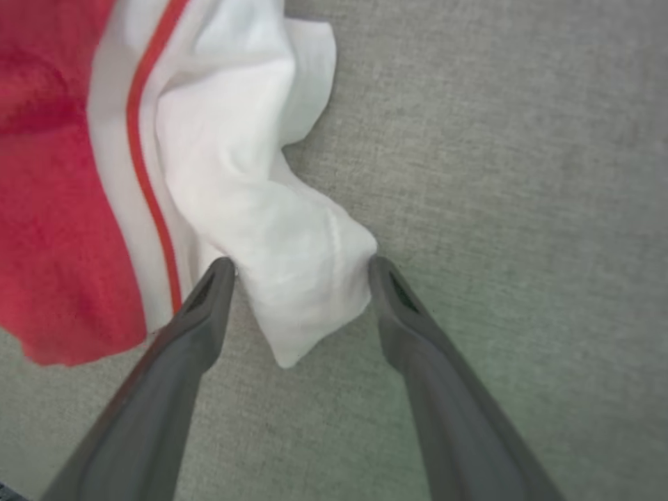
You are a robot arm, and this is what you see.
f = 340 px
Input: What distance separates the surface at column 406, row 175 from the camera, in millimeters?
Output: About 108mm.
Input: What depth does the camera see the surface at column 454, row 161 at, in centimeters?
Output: About 10.7cm.
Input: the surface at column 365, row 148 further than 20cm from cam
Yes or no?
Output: no
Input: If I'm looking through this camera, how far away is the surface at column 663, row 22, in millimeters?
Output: 106mm or so.
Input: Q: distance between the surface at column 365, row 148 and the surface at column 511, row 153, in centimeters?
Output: approx 4.4cm
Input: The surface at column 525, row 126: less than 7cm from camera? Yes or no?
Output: no
